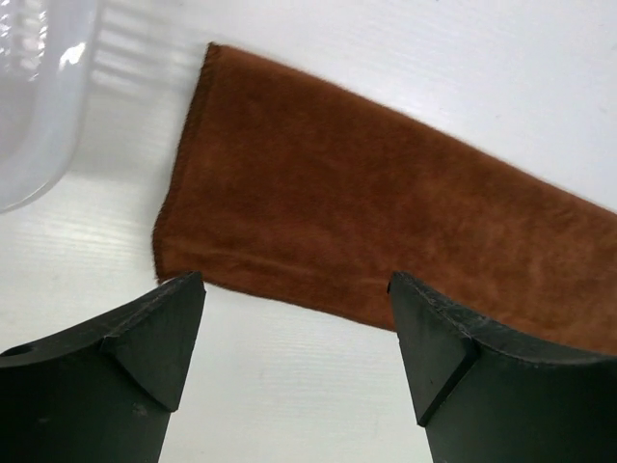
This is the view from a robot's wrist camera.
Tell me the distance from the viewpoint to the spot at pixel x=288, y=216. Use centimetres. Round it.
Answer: 25
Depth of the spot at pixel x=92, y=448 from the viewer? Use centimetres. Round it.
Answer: 8
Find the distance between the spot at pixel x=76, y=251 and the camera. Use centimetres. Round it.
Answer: 23
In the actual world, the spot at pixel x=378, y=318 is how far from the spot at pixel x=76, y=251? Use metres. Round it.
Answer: 0.21
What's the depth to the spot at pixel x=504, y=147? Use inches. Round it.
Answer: 11
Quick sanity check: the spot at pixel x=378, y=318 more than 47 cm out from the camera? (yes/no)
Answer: no
